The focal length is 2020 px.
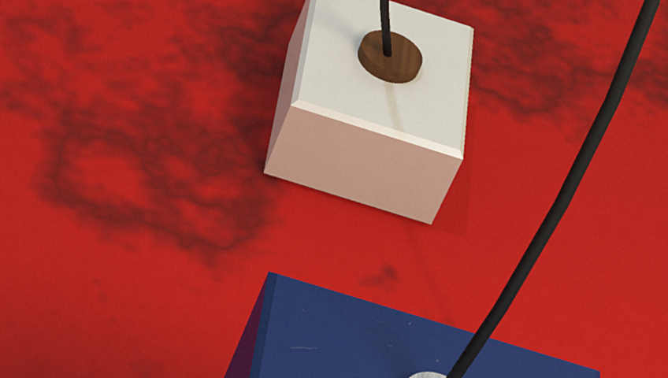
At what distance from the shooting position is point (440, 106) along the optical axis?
0.742 m

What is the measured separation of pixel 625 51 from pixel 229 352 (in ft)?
0.906

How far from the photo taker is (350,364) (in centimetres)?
49.7

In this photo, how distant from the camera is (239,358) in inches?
20.38

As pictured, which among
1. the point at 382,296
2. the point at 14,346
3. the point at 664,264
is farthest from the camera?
the point at 664,264

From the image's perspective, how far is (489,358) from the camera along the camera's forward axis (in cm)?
51.3

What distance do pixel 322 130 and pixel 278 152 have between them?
0.065ft

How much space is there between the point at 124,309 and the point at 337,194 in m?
0.107

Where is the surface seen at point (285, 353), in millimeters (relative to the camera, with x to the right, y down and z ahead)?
(-12, 40, 492)

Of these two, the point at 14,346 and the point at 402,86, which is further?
the point at 402,86

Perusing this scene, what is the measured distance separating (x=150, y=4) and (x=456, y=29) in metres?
0.121

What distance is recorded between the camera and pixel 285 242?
721mm

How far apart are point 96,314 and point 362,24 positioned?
0.166 metres

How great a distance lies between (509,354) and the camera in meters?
0.516

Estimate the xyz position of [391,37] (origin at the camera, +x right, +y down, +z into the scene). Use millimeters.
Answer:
(21, -57, 754)

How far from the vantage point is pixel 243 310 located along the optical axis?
0.691 metres

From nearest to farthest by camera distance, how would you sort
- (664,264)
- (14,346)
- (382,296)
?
1. (14,346)
2. (382,296)
3. (664,264)

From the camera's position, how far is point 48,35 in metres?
0.762

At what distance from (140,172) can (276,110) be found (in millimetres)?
68

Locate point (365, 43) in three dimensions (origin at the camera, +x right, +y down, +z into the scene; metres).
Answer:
(0.011, -0.054, 0.746)

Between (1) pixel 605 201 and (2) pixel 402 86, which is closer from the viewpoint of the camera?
(2) pixel 402 86

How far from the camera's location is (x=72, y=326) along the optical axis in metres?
0.662
